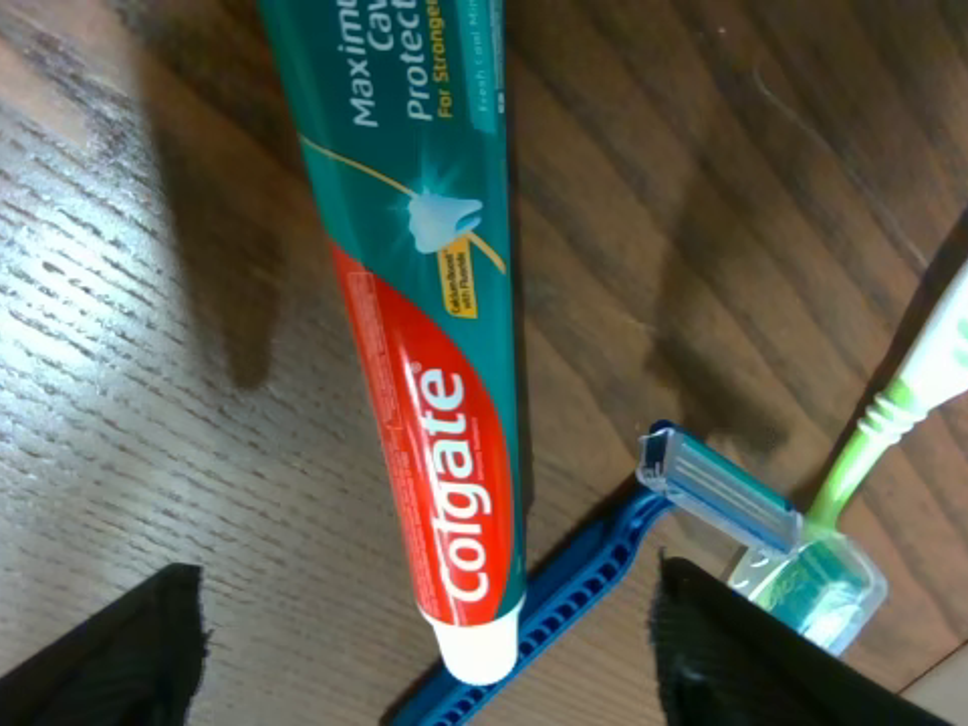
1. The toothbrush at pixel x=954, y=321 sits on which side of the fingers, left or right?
Right.
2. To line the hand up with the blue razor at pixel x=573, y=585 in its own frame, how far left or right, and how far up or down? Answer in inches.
Move 1.3 inches to the right and 1.2 inches down.
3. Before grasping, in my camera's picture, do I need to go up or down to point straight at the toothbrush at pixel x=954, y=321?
Up, toward the toothbrush at pixel x=954, y=321.
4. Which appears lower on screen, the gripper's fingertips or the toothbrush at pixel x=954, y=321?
The gripper's fingertips are lower in the frame.
